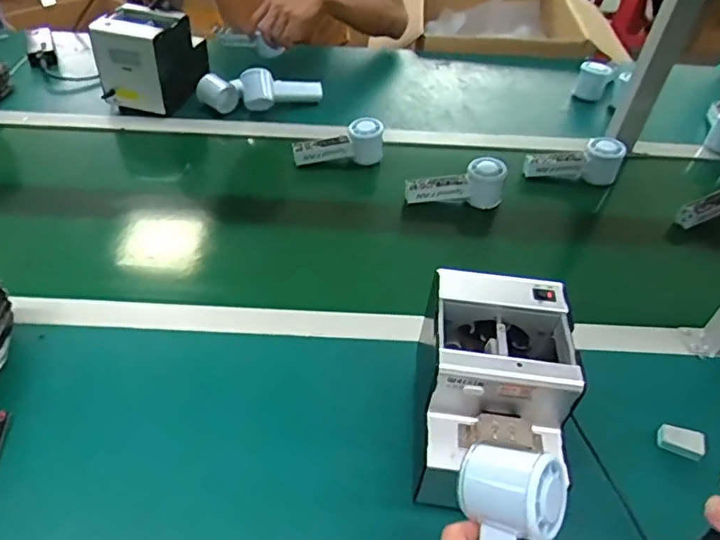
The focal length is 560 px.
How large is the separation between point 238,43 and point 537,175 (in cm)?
65.2

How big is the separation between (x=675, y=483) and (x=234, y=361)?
18.79 inches

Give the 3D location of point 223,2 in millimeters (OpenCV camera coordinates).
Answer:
(-325, -635, 1309)

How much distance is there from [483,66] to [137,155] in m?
0.73

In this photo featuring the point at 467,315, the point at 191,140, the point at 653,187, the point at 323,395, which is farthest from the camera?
the point at 653,187

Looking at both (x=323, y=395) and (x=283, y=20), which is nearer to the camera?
(x=323, y=395)

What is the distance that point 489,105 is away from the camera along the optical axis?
1109 mm

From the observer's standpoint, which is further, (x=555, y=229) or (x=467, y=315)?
(x=555, y=229)

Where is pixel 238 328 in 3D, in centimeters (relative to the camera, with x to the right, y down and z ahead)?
(-15.0, 7.1, 67.8)

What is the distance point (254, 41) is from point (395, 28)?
1.045ft

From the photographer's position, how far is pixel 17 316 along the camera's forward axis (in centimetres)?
64.8

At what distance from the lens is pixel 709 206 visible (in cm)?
87.6

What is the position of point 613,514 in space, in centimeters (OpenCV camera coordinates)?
(23.7, 23.0, 53.9)

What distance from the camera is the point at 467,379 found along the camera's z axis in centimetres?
48.2

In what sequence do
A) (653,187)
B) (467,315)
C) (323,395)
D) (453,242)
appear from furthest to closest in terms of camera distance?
(653,187) > (453,242) > (323,395) > (467,315)

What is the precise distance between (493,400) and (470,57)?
0.93 meters

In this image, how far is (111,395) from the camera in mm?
606

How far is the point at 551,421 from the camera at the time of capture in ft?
1.69

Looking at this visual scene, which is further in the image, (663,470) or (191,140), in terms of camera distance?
(191,140)

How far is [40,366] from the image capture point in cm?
61.3

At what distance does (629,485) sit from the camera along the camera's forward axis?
562mm

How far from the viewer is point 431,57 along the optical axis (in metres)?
1.24

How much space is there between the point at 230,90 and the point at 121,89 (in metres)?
0.19
